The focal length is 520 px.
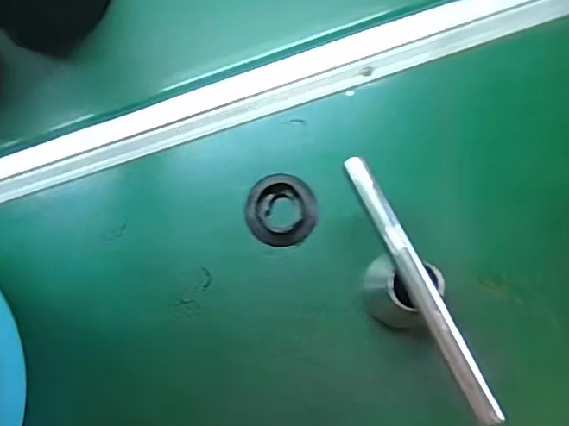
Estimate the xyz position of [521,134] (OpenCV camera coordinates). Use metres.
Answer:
(0.189, -0.061, 0.441)

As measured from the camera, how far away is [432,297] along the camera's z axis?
1.195 ft

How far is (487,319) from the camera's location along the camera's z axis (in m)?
0.422

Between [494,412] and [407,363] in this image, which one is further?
[407,363]

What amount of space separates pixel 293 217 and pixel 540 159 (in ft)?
0.645

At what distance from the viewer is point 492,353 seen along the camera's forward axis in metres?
0.419

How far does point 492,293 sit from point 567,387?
0.287 ft

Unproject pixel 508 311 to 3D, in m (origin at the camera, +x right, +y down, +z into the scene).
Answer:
(0.175, 0.079, 0.420)

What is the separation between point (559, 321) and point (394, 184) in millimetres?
163

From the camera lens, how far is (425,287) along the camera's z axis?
1.199 ft

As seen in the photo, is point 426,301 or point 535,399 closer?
point 426,301

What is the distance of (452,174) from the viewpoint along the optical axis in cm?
44.2

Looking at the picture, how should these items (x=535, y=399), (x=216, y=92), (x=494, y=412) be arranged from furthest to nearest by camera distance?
(x=216, y=92) > (x=535, y=399) > (x=494, y=412)

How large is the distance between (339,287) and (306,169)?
0.341 feet

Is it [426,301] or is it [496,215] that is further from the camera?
[496,215]

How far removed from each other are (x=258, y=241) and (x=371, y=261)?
0.094 m

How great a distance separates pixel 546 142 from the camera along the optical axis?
1.412ft

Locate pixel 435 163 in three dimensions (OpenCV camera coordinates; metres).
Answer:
(0.124, -0.039, 0.448)

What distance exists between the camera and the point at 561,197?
412 millimetres

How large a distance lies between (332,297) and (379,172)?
0.369ft

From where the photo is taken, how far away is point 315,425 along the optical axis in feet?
1.407

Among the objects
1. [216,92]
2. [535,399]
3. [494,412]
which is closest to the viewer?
[494,412]

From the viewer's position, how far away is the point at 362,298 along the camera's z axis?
0.421m
